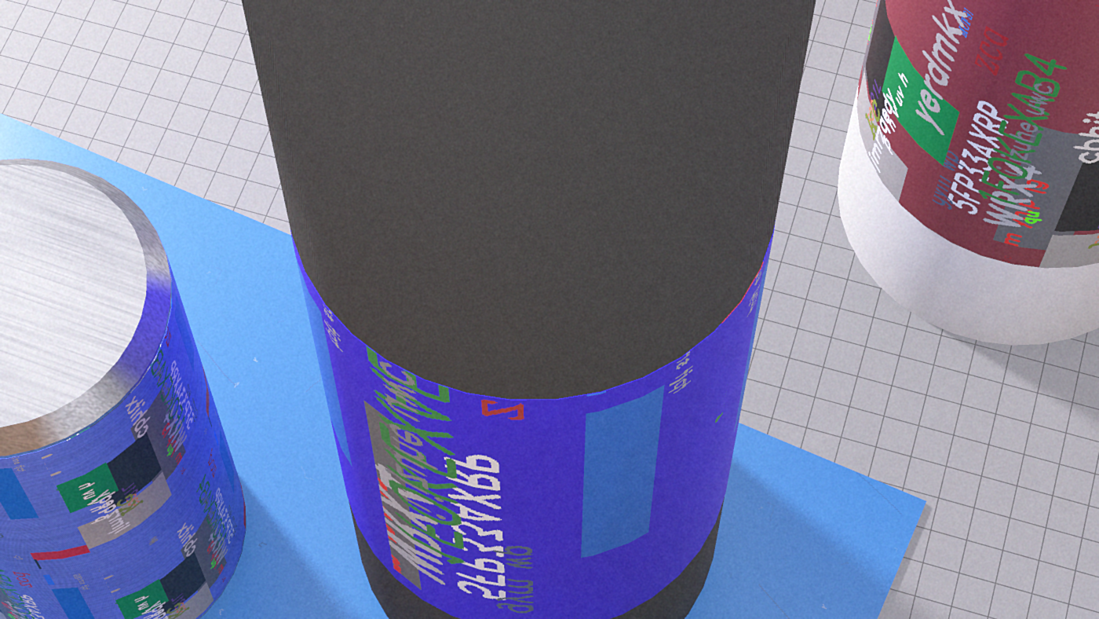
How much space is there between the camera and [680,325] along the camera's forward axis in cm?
34.5

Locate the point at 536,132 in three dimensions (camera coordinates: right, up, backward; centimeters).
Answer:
(-0.2, 2.4, -28.3)

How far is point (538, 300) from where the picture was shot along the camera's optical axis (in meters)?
0.32

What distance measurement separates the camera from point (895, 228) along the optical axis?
51.6 centimetres

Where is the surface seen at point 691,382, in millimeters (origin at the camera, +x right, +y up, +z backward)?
(25, -13, -369)

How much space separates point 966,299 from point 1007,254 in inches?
1.03

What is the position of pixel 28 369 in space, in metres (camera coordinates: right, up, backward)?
(-0.098, -0.011, -0.392)

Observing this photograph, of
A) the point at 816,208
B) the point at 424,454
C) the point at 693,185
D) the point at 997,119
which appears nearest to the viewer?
the point at 693,185

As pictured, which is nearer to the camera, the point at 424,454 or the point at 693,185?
the point at 693,185

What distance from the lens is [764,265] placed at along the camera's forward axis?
1.217 feet

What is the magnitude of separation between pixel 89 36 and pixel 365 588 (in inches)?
7.23

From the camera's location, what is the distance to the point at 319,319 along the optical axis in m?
0.37

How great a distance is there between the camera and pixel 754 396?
20.73 inches

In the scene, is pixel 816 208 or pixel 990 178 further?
pixel 816 208

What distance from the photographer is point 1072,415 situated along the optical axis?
1.719ft

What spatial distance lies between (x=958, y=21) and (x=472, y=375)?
6.04 inches

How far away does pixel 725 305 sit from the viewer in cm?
35.5

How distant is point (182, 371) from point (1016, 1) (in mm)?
184

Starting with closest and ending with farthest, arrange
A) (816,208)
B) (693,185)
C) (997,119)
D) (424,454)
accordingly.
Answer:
(693,185) → (424,454) → (997,119) → (816,208)

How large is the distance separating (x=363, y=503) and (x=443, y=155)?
0.16 m

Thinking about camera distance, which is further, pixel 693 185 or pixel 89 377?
pixel 89 377

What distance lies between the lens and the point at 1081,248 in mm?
491
